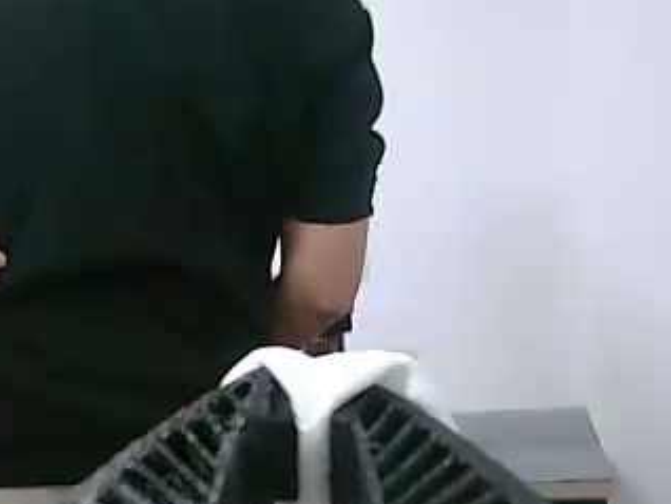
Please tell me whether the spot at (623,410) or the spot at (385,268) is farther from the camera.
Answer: spot at (385,268)
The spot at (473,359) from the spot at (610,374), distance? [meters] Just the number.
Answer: 0.24
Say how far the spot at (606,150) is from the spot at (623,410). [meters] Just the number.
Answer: 0.38
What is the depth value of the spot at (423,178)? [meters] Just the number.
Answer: 1.58
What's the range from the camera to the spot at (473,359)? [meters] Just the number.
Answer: 1.55
